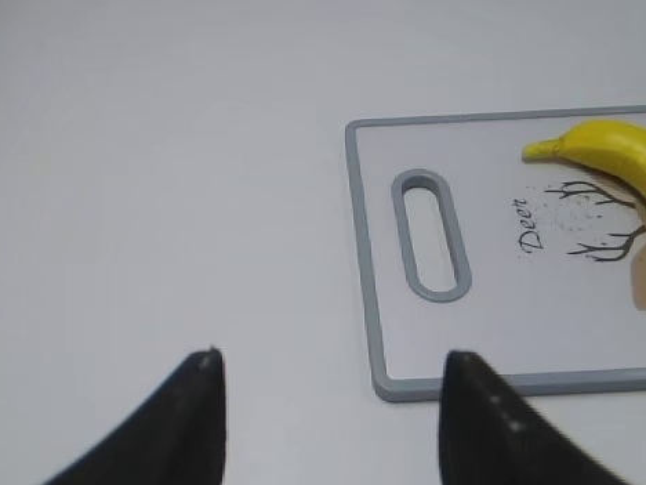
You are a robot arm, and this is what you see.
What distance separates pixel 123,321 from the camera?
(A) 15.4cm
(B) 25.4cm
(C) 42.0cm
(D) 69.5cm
C
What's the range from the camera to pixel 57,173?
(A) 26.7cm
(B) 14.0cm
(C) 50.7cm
C
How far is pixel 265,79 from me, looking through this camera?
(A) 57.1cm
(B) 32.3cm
A
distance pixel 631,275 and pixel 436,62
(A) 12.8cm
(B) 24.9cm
B
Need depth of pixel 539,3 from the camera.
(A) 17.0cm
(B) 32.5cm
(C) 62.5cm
C
